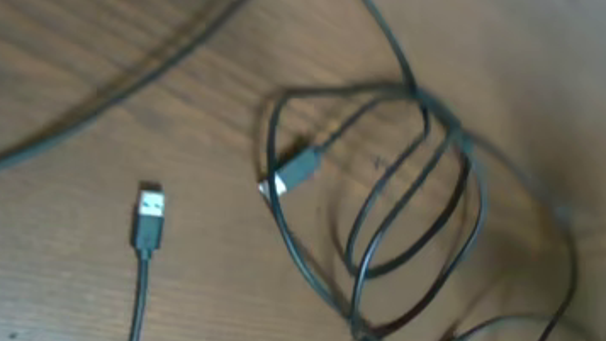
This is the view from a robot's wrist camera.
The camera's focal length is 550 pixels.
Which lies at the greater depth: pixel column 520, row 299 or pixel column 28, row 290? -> pixel column 520, row 299
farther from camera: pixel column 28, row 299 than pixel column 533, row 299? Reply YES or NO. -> NO
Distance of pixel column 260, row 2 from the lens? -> 33.8 centimetres
